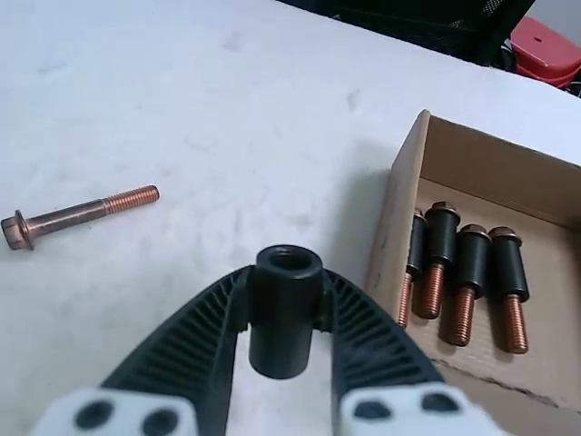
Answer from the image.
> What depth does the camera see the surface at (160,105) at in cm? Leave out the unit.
28.5
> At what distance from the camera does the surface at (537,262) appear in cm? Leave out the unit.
25.9
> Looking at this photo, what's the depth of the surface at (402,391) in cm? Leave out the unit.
7.9
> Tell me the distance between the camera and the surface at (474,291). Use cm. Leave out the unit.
22.1
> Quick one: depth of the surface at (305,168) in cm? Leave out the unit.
27.2
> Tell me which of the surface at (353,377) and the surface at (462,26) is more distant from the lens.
surface at (462,26)
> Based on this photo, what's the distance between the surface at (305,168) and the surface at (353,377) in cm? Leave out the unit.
19.8
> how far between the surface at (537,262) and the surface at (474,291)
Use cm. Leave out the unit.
6.9
